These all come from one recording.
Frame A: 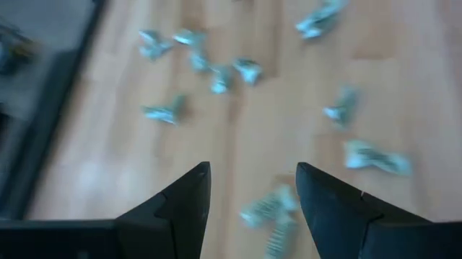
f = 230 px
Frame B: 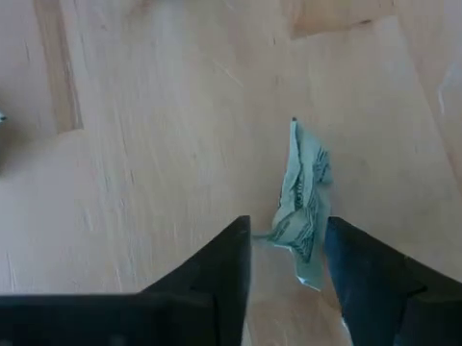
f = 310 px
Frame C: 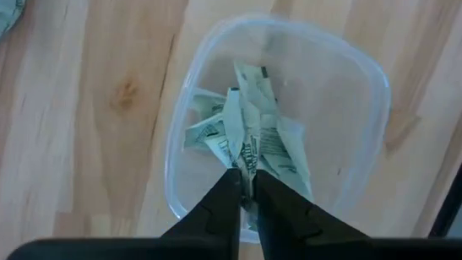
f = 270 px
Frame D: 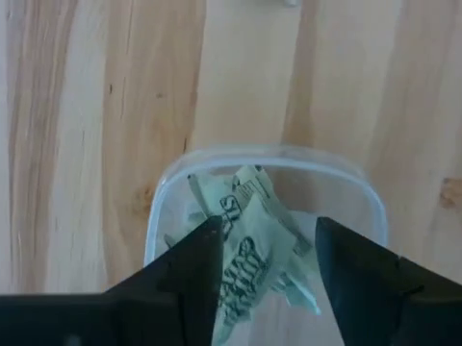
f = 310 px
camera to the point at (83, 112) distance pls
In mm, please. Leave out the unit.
149
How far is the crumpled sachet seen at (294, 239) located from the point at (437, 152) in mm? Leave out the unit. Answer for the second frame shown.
64
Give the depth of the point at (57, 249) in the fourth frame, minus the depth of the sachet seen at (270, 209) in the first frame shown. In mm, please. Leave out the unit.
-84
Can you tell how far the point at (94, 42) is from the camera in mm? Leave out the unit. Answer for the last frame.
143
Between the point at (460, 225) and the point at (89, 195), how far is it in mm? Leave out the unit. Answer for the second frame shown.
137
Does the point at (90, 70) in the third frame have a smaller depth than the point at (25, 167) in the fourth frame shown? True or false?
True.
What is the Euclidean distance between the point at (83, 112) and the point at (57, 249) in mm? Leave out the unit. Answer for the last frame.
73
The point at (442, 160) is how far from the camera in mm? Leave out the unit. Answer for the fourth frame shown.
158
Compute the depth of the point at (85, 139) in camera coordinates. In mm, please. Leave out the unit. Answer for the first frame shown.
396
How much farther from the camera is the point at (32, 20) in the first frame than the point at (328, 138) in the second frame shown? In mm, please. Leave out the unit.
2483
